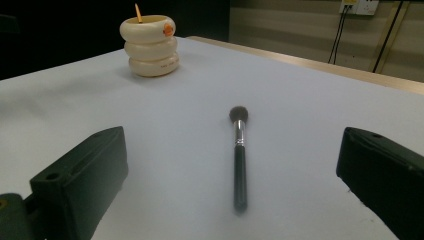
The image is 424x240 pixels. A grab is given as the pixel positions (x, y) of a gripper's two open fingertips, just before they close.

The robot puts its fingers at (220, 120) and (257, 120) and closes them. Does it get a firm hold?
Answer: No

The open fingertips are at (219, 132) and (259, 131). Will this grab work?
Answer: Yes

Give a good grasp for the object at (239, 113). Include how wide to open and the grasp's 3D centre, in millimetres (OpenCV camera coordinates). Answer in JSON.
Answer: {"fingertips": [[224, 151], [254, 151]], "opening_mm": 32, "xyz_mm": [30, 35, 240]}

